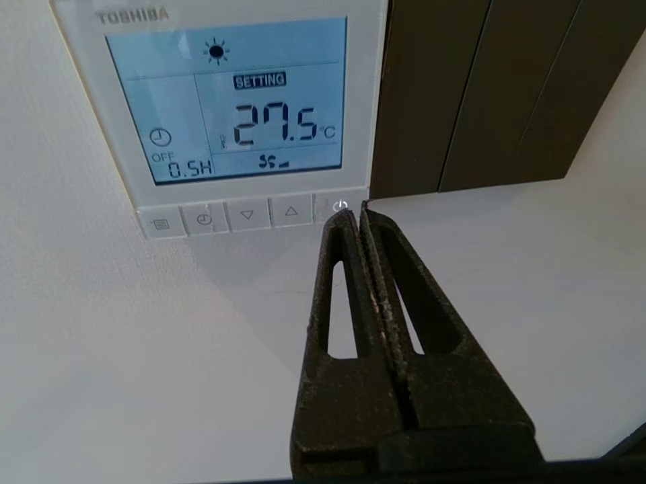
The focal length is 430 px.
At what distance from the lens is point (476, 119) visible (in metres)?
0.157

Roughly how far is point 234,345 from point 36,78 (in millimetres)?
166

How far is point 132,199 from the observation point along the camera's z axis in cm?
15.2

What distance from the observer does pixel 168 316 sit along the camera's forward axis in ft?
0.732

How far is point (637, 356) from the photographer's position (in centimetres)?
32.5

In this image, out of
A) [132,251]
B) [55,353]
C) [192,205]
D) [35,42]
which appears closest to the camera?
[35,42]

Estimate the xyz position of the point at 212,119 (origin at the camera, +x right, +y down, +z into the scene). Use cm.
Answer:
(-3.5, -3.9, 13.5)

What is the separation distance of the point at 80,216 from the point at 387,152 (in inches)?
4.97

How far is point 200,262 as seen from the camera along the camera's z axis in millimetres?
201

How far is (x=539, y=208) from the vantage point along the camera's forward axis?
0.677 feet

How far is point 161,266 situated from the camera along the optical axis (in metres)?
0.199

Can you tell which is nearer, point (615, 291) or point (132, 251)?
point (132, 251)

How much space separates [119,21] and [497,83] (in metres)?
0.118

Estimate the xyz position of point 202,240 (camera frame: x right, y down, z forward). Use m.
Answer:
(-0.054, -0.001, 0.192)

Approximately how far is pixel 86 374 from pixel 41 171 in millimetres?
143

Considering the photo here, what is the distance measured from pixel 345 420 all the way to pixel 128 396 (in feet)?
0.802

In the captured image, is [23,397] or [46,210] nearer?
[46,210]

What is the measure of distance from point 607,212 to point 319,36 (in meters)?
0.173

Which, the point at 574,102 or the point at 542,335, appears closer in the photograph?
the point at 574,102

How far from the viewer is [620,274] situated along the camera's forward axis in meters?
0.252

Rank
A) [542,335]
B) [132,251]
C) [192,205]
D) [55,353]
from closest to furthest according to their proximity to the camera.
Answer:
1. [192,205]
2. [132,251]
3. [55,353]
4. [542,335]

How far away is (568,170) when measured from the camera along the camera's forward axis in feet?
0.607

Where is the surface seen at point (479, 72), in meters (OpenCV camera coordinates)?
(0.051, -0.055, 0.144)
